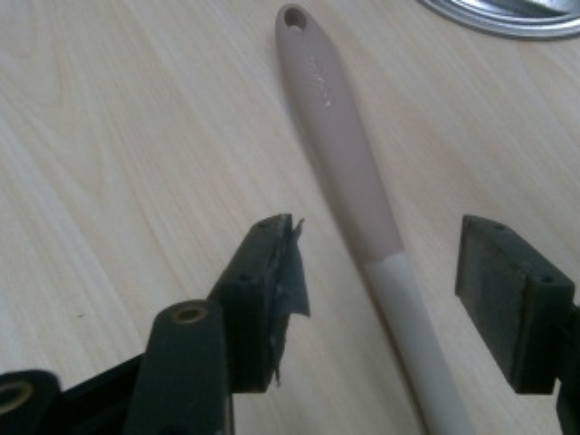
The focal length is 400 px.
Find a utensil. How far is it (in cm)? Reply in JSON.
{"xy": [347, 171], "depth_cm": 16.0}
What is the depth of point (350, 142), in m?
0.16
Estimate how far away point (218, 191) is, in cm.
15.8
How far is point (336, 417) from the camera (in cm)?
13.4
